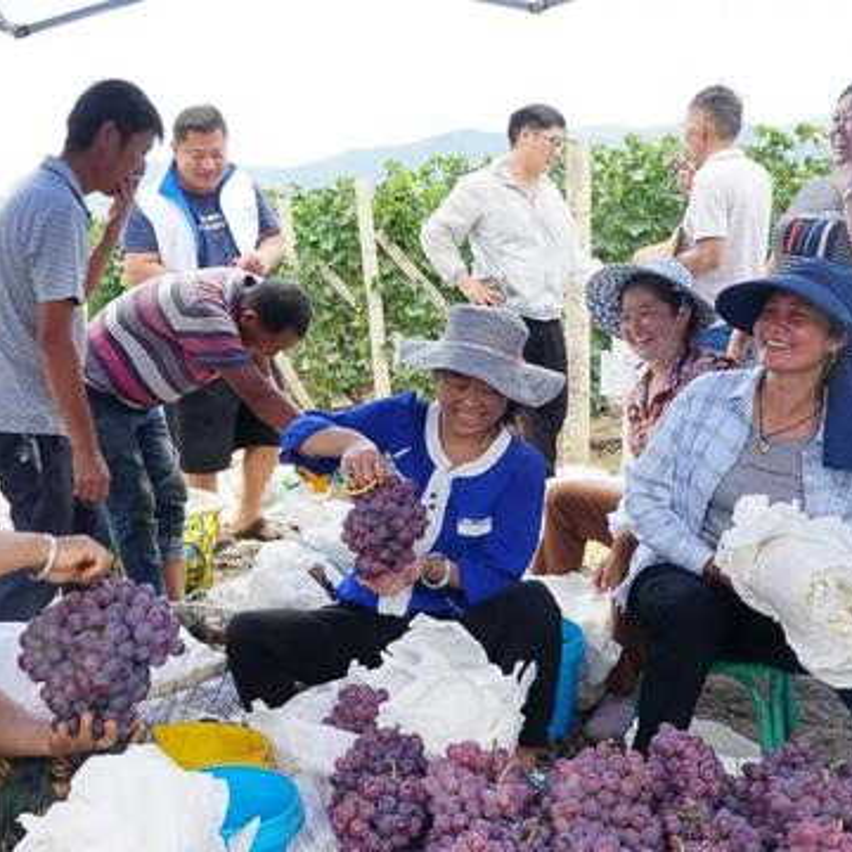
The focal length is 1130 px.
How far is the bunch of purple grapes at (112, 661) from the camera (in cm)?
200.8
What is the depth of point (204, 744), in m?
2.631
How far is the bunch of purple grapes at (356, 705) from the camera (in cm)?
250.6
